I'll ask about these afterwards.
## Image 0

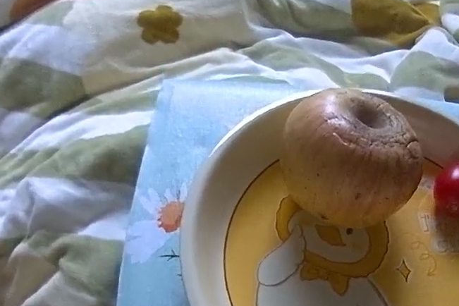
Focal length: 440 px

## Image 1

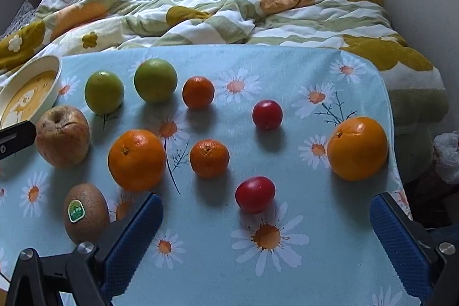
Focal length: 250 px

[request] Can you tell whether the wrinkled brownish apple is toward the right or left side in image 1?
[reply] left
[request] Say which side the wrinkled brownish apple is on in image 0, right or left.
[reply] right
